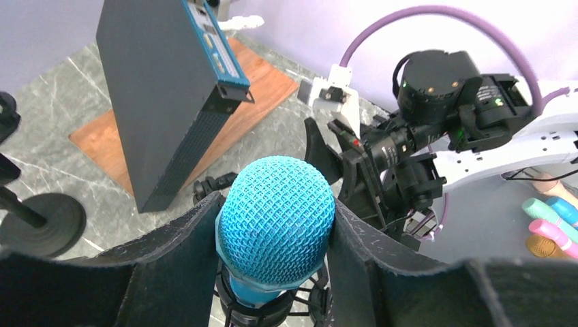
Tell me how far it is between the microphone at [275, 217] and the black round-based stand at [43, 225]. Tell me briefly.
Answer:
The distance is about 50.0 cm.
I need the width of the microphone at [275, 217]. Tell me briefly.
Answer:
I'd say 5.2 cm.
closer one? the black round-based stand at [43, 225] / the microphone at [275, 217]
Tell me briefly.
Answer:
Should be the microphone.
